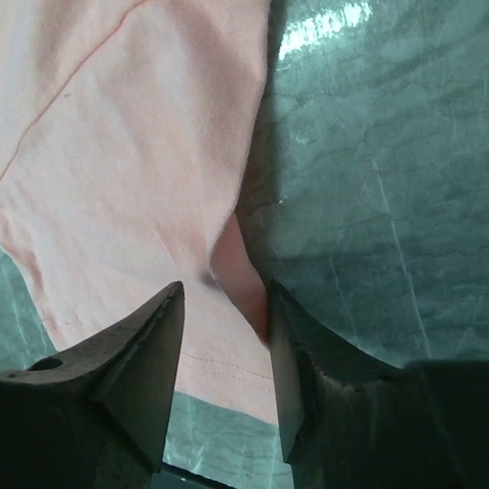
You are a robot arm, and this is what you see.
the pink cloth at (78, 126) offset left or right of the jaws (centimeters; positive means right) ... -6.4
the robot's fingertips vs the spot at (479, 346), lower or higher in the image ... higher
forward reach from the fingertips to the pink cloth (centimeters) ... 6.6
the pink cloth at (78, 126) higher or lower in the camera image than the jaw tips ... higher
